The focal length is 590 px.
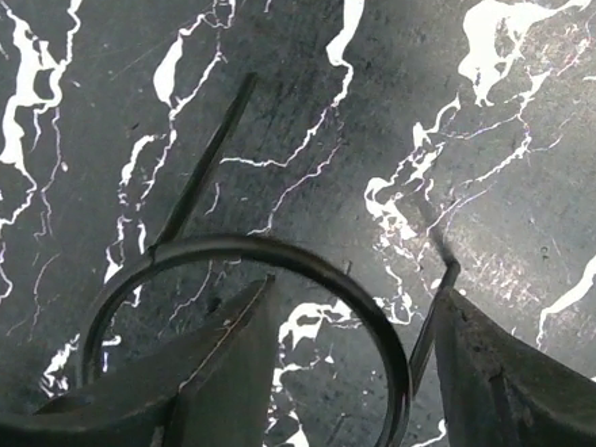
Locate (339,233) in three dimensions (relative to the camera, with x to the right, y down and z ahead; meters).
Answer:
(0.019, 0.004, 0.258)

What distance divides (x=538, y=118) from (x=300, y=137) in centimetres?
9.8

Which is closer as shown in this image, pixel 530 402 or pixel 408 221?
pixel 530 402

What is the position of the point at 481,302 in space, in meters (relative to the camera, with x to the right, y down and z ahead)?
(0.083, 0.036, 0.258)

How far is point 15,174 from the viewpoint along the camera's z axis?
275 mm

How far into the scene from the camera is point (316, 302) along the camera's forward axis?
10.69 inches

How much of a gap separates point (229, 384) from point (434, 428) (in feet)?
0.704

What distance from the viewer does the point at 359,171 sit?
24.7 cm

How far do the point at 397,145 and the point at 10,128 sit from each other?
6.60 inches

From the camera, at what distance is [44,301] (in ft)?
0.972

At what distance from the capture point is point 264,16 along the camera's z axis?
23.2cm

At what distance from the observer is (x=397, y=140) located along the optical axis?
0.240m

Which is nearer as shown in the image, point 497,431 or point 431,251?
point 497,431

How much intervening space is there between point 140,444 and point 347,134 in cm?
19.3

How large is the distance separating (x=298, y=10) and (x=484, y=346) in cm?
17.0

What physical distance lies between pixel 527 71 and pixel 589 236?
0.076 meters

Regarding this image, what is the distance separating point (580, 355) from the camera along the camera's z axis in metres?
0.259

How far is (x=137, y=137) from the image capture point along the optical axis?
25.9cm

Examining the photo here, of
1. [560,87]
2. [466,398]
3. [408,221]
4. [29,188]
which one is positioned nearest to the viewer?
[466,398]

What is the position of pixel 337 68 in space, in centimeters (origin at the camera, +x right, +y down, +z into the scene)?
(1.7, -6.2, 23.4)

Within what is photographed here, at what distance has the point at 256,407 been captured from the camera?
12.6cm

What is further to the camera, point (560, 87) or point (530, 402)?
point (560, 87)

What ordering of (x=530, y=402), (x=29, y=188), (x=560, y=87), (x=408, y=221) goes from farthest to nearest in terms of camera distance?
(x=29, y=188) > (x=408, y=221) > (x=560, y=87) > (x=530, y=402)
